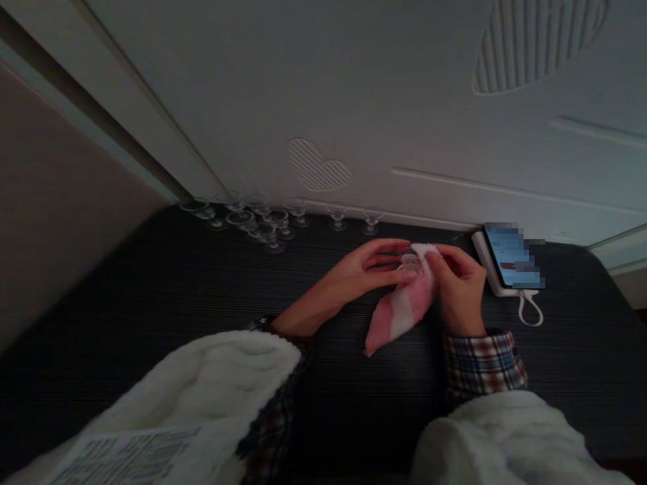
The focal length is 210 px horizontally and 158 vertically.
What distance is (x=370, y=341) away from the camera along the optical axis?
238mm

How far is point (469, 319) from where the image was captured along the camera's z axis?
18.8cm

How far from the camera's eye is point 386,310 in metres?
0.254

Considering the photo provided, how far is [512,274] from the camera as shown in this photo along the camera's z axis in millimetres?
246

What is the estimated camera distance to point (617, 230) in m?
0.234

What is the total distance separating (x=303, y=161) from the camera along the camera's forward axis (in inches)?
11.47

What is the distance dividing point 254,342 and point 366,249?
14.0 centimetres

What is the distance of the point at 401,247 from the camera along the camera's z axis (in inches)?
9.89

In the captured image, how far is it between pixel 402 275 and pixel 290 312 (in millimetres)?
111

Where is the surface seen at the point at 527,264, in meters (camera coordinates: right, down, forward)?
(0.303, 0.045, 0.247)

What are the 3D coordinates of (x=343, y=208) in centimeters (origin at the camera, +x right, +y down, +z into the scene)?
(3.1, -6.8, 33.1)

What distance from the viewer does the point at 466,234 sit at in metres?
0.344

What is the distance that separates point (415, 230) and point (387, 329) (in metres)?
0.238

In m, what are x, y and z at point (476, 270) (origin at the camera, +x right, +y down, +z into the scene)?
(0.164, 0.042, 0.196)

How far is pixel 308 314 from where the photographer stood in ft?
0.673
